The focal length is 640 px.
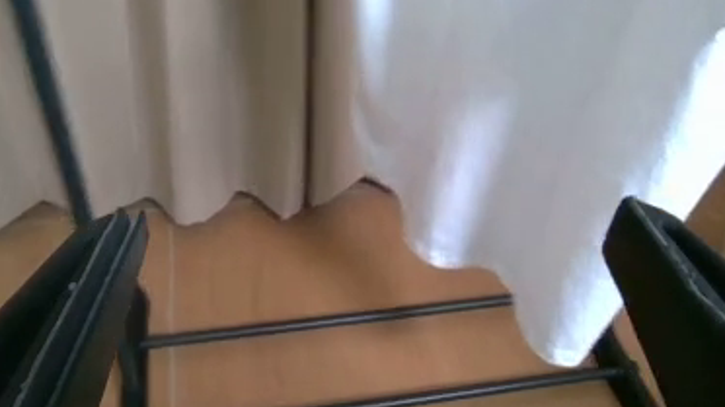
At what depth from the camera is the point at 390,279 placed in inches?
45.17

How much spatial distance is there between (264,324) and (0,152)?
1.785 ft

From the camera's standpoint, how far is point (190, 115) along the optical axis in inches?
40.89

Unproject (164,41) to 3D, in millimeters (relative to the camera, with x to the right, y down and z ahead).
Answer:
(-291, -236, 942)

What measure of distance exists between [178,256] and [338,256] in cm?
29.2

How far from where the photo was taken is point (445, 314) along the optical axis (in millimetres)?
1095

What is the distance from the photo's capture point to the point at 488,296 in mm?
1126

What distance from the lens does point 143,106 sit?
1050mm

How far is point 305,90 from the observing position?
1.052 meters

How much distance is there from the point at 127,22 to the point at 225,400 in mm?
585

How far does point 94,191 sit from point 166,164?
5.96 inches

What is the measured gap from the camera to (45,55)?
1.831 ft

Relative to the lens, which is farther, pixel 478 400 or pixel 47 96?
pixel 478 400

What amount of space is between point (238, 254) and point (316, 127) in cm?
27.3

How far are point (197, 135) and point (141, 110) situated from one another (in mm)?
101

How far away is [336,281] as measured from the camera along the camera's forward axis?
3.718 ft

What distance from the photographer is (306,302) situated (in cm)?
108.8

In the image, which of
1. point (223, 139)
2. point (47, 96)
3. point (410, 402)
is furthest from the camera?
point (223, 139)

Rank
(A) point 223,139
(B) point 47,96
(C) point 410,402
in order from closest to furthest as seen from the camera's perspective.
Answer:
1. (B) point 47,96
2. (C) point 410,402
3. (A) point 223,139

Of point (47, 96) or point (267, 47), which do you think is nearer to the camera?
point (47, 96)

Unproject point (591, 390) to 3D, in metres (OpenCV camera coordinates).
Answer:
(0.357, 0.293, 1.003)

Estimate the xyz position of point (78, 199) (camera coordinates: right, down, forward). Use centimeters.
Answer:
(-30.1, -0.5, 66.5)
